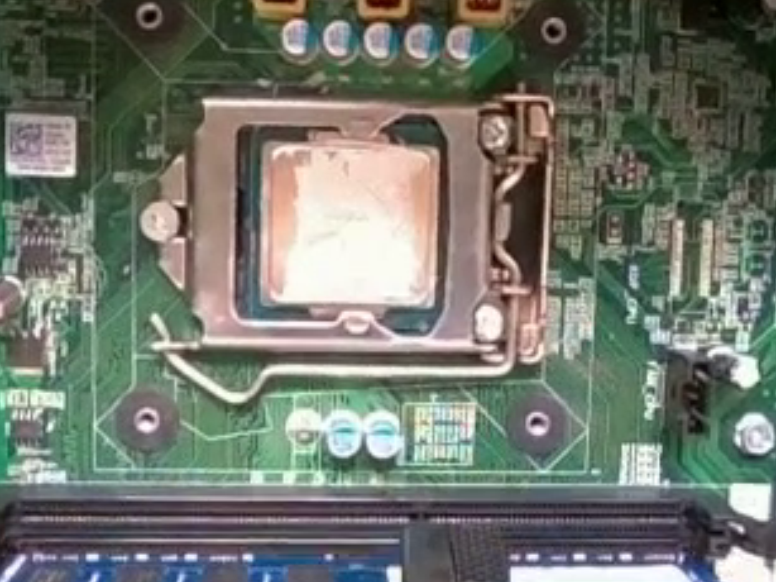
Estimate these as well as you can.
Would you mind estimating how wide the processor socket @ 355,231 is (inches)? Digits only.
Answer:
2.0
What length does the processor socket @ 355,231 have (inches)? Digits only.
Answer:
2.8
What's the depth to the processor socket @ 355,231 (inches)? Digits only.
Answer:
7.2
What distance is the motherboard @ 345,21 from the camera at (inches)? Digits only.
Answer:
7.2
